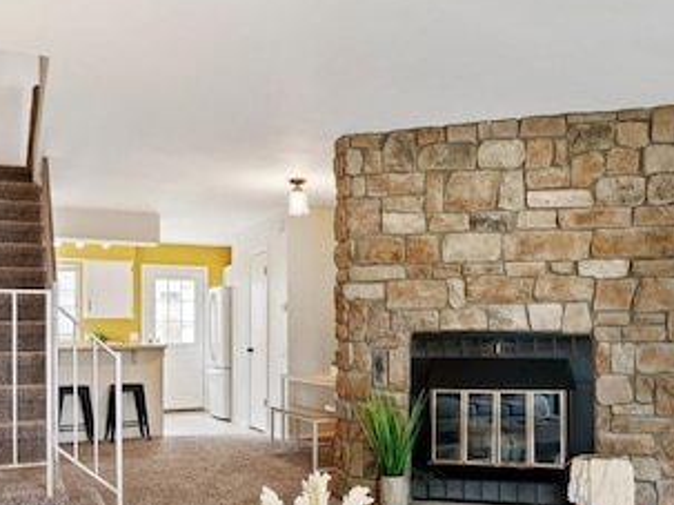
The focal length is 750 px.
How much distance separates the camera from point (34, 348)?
4735 millimetres

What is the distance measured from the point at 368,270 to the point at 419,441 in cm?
110

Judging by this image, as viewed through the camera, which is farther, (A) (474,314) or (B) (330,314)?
(B) (330,314)

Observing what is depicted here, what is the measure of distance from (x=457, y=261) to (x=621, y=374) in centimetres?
117

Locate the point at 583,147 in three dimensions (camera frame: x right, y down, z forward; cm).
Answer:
(144, -60, 433)

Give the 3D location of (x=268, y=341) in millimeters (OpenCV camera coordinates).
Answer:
(-709, 952, 7850)

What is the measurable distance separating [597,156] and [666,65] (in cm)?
78

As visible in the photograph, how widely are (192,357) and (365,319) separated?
6025 mm

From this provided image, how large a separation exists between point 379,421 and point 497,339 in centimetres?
87

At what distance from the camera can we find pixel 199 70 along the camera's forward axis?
12.4 feet

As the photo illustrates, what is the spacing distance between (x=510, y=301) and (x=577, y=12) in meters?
1.82

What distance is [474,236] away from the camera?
14.6 ft

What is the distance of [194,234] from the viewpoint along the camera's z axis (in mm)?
9343

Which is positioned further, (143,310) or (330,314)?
(143,310)

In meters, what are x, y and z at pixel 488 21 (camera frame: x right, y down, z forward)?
(0.63, -0.94, 3.16)

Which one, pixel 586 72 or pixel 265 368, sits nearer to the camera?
pixel 586 72

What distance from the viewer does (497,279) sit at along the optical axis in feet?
14.5

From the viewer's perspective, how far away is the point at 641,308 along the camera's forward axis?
415cm

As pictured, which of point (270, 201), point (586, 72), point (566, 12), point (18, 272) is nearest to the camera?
point (566, 12)

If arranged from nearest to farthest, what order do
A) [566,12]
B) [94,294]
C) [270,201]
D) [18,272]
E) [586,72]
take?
[566,12] < [586,72] < [18,272] < [270,201] < [94,294]

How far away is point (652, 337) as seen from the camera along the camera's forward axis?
4.12 meters

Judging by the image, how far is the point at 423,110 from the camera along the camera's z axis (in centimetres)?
432

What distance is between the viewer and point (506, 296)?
4.38 meters
